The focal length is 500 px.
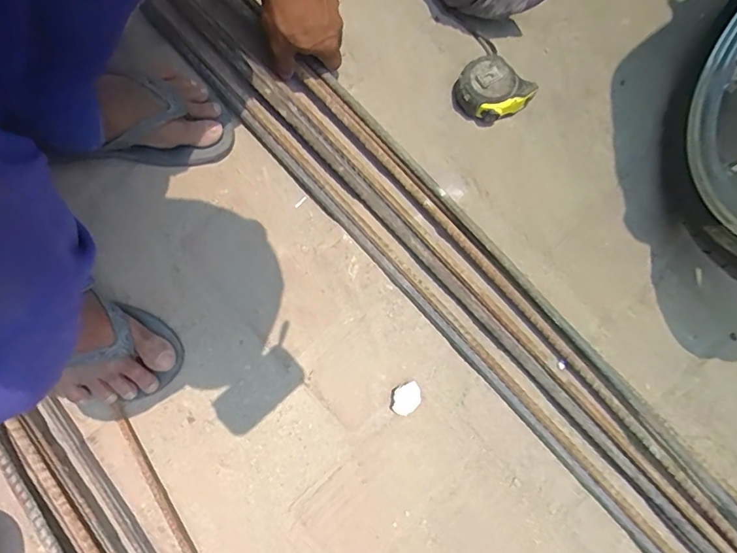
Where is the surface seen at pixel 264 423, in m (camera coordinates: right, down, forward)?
(-0.119, 0.169, 0.570)

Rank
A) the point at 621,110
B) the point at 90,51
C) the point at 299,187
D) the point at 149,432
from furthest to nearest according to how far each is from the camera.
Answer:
the point at 621,110
the point at 299,187
the point at 149,432
the point at 90,51

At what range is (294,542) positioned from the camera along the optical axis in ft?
1.780

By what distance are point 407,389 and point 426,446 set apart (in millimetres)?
68

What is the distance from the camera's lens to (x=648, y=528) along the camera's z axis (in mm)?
572

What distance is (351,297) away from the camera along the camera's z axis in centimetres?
58.8

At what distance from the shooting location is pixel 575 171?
0.640 m

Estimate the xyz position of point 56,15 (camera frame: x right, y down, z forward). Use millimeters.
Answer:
(-231, -193, 361)

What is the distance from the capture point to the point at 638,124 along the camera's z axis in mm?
658

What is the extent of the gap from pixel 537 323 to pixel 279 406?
312mm

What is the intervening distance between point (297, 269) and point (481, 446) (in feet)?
0.955

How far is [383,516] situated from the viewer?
0.556 metres

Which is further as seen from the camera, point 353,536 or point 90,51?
point 353,536

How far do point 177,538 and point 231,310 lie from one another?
0.810ft

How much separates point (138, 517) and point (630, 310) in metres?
0.612

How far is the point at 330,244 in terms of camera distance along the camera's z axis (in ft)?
1.958

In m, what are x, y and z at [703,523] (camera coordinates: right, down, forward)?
(0.366, 0.271, 0.568)

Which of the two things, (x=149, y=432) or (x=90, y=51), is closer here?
(x=90, y=51)

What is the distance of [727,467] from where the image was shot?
608 mm

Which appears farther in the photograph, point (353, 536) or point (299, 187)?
point (299, 187)

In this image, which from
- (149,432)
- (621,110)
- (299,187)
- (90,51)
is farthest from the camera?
(621,110)

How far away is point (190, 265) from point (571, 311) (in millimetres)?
453

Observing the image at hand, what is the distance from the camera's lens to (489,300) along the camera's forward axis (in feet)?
1.940
